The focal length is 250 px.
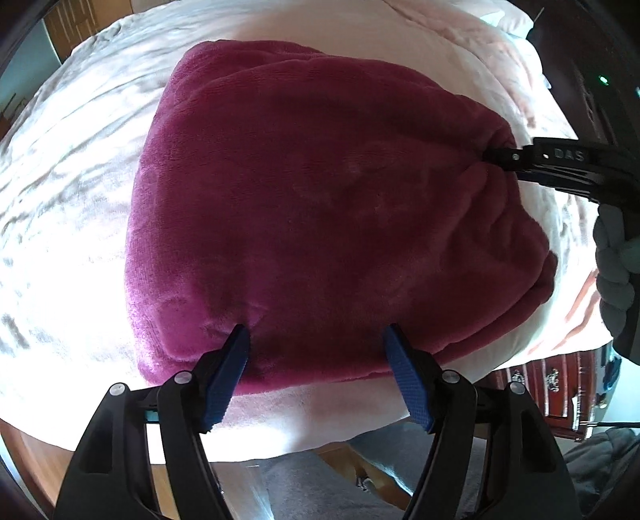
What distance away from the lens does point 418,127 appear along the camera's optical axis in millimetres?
148

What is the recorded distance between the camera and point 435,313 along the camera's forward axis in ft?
0.48

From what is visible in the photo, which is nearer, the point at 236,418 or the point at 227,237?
the point at 227,237

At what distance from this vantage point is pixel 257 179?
125 mm

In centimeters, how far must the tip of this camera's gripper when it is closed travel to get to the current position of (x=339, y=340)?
1.6

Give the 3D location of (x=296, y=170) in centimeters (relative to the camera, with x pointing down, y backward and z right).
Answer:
(-5.2, -13.0, -1.2)

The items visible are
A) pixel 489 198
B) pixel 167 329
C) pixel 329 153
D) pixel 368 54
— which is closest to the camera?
pixel 167 329

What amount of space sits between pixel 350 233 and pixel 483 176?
131 mm

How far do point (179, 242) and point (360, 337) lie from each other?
113mm

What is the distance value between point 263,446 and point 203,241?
16.2 centimetres

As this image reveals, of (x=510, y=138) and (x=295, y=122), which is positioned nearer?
(x=295, y=122)

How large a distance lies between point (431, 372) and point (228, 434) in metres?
0.16

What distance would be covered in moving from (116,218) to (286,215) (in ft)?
0.53

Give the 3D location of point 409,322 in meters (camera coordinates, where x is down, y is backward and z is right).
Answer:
(0.036, -0.142, 0.057)

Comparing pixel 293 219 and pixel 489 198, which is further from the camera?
pixel 489 198

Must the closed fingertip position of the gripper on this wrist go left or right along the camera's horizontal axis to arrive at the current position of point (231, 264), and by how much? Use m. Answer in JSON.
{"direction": "left", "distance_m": 0.045}

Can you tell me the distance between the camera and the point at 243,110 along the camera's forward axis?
11.6 cm

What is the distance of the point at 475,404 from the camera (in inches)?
2.26

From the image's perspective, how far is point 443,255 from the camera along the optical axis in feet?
0.50

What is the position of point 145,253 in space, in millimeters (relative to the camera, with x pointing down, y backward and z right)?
(-6, -109, -92)

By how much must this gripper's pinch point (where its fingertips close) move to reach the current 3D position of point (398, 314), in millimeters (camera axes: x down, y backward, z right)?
(-4, -12, 49)

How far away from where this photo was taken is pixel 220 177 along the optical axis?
0.389 feet

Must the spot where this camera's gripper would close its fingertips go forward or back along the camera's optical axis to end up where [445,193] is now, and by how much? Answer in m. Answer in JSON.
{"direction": "forward", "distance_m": 0.022}

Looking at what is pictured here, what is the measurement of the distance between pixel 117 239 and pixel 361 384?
23.5 cm

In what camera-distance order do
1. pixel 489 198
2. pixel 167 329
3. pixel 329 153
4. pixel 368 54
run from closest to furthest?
pixel 167 329 < pixel 329 153 < pixel 489 198 < pixel 368 54

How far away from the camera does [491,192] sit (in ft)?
0.53

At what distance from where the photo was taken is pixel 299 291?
0.435ft
